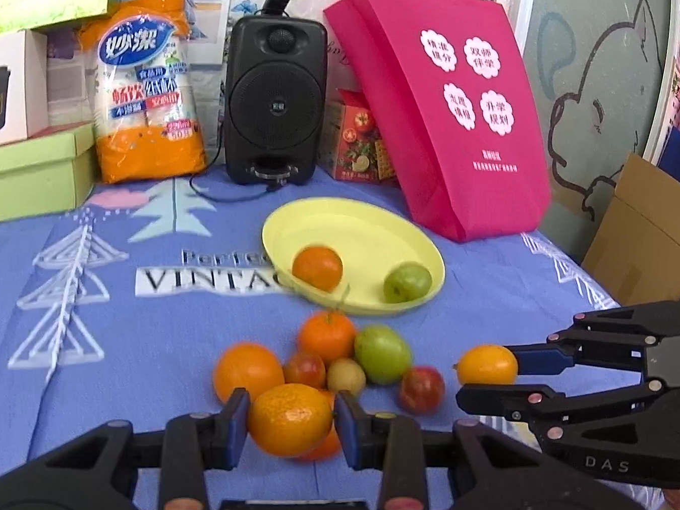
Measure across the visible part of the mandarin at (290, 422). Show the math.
Actual size ≈ 2.9 cm
Endpoints: (289, 458), (292, 383)
Size in the image = √((292 - 289)² + (458 - 383)²) = 75 px
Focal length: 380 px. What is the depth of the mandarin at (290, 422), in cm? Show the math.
Distance = focal length · actual size / size in the image = 380 · 2.9 / 75 = 14.7 cm
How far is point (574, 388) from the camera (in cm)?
25.2
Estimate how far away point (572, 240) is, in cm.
97.7
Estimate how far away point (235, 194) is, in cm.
45.1
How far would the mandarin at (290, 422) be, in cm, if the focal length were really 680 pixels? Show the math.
Distance = focal length · actual size / size in the image = 680 · 2.9 / 75 = 26.3 cm
